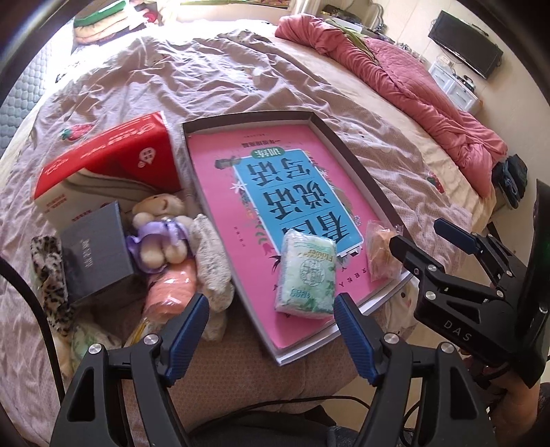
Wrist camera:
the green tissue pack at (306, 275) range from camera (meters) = 0.182
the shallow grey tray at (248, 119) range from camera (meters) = 0.281
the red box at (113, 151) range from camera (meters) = 0.149
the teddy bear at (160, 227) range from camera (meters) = 0.156
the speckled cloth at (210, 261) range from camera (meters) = 0.149
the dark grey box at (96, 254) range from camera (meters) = 0.128
